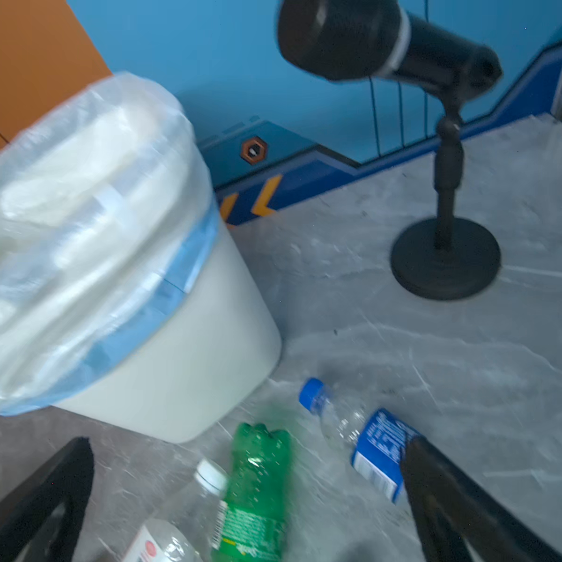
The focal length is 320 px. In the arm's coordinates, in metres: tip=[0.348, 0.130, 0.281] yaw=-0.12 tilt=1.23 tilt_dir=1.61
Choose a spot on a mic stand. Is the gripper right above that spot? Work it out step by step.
Mic stand: pixel (446, 252)
Where the gripper would land: (367, 529)
Offset right in the picture ≈ 0.154 m
Offset up in the picture ≈ 0.236 m
Picture right, in the arm's axes = (cos(yaw), sin(yaw)) = (cos(-0.12), sin(-0.12)) = (0.993, -0.120)
Picture up, in the arm's axes = (-sin(yaw), cos(yaw)) = (0.120, 0.993)
Move = offset right × picture right + offset up × picture up = 0.154 × (0.993, -0.120) + 0.236 × (0.120, 0.993) = (0.181, 0.216) m
Goal = tip + move = (0.348, 0.130) + (0.181, 0.216) = (0.529, 0.346) m
Distance to move = √(0.181² + 0.216²) = 0.282 m
Lined up (within 0.02 m)? 0.282 ≥ 0.02, so no
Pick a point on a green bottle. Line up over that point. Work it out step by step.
Green bottle: pixel (249, 533)
Where the gripper would land: (367, 529)
Offset right in the picture ≈ -0.086 m
Offset up in the picture ≈ -0.003 m
Picture right, in the arm's axes = (cos(yaw), sin(yaw)) = (cos(-0.12), sin(-0.12)) = (0.993, -0.120)
Picture up, in the arm's axes = (-sin(yaw), cos(yaw)) = (0.120, 0.993)
Move = offset right × picture right + offset up × picture up = -0.086 × (0.993, -0.120) + (-0.003) × (0.120, 0.993) = (-0.086, 0.007) m
Goal = tip + move = (0.348, 0.130) + (-0.086, 0.007) = (0.262, 0.137) m
Distance to move = √((-0.086)² + 0.007²) = 0.086 m
Lined up before moving (within 0.02 m)? 0.086 ≥ 0.02, so no
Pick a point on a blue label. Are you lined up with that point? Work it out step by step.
Blue label: pixel (386, 434)
Where the gripper would land: (367, 529)
Offset right in the picture ≈ 0.037 m
Offset up in the picture ≈ 0.054 m
Picture right, in the arm's axes = (cos(yaw), sin(yaw)) = (cos(-0.12), sin(-0.12)) = (0.993, -0.120)
Picture up, in the arm's axes = (-sin(yaw), cos(yaw)) = (0.120, 0.993)
Move = offset right × picture right + offset up × picture up = 0.037 × (0.993, -0.120) + 0.054 × (0.120, 0.993) = (0.043, 0.049) m
Goal = tip + move = (0.348, 0.130) + (0.043, 0.049) = (0.391, 0.179) m
Distance to move = √(0.043² + 0.049²) = 0.065 m
Lined up (within 0.02 m)? 0.065 ≥ 0.02, so no
